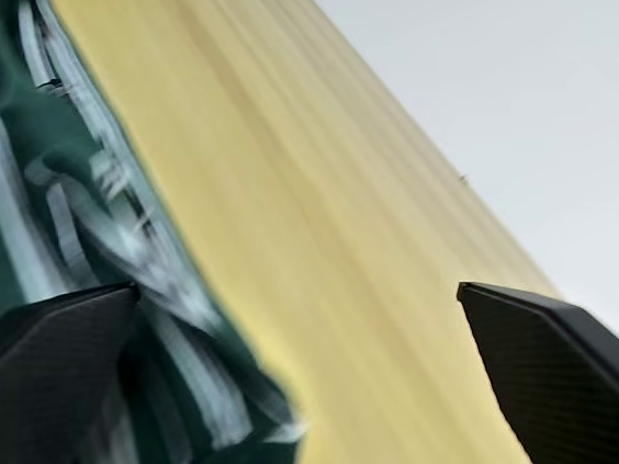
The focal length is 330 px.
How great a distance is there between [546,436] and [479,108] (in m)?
0.683

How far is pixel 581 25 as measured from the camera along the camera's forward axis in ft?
1.761

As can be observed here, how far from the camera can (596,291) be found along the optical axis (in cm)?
53.1

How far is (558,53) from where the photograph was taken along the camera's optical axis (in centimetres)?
55.7

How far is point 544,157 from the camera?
0.571 m

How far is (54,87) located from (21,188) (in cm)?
7.5

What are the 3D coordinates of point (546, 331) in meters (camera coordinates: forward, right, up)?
(0.062, 0.044, -0.019)

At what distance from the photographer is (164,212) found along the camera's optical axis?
16.5cm

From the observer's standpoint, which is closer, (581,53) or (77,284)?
(77,284)

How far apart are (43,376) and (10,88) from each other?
15.6 cm

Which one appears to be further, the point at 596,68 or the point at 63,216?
the point at 596,68

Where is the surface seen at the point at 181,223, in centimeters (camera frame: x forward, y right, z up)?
(17.0, -6.6, 0.4)

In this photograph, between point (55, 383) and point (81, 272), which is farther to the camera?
point (81, 272)

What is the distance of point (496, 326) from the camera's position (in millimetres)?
78

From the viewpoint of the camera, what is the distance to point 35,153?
0.438 feet

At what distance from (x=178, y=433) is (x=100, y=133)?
0.483 ft

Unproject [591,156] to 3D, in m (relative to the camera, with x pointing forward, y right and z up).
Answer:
(0.533, 0.433, 0.115)

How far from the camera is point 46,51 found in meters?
0.183

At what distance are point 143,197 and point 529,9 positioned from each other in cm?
70.1

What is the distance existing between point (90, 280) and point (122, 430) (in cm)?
5.3

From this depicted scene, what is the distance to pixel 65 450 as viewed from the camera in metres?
0.061

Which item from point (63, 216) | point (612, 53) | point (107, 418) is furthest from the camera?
point (612, 53)

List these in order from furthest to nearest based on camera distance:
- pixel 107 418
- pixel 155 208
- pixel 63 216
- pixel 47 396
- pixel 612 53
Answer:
1. pixel 612 53
2. pixel 155 208
3. pixel 63 216
4. pixel 107 418
5. pixel 47 396
